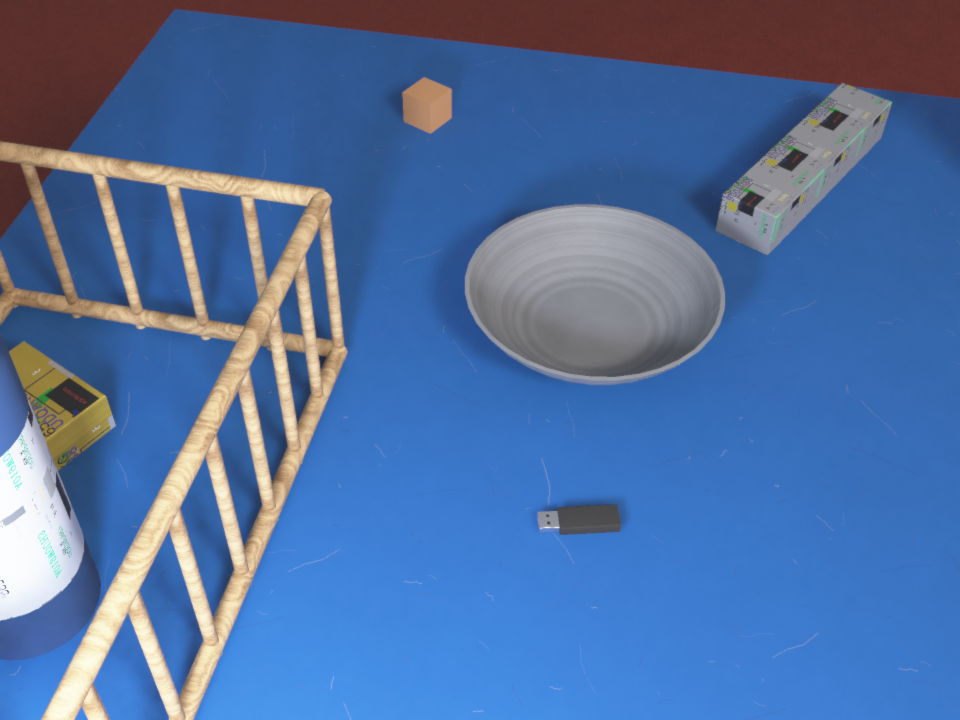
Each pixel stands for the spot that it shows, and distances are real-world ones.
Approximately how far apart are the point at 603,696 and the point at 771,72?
174.9 centimetres

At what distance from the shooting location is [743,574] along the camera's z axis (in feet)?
2.163

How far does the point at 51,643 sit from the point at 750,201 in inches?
21.67

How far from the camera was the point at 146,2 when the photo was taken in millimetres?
2287

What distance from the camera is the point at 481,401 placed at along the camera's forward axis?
2.459 feet

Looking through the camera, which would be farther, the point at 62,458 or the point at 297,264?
the point at 62,458

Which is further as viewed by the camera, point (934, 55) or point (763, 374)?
point (934, 55)

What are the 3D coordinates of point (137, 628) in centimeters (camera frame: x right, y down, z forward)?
(-15.2, 11.9, 51.2)

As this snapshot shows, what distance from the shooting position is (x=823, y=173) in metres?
0.869

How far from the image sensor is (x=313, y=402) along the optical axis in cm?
72.9

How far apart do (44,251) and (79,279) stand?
0.147ft

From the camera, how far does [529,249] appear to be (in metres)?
0.823

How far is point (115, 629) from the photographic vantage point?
0.476 metres

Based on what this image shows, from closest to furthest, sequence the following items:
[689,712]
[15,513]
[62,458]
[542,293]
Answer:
1. [15,513]
2. [689,712]
3. [62,458]
4. [542,293]

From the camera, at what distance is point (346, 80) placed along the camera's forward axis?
3.317 ft

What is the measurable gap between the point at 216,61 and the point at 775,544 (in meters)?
0.659

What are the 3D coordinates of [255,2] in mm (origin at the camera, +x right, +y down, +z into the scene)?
(-447, -711, 2291)
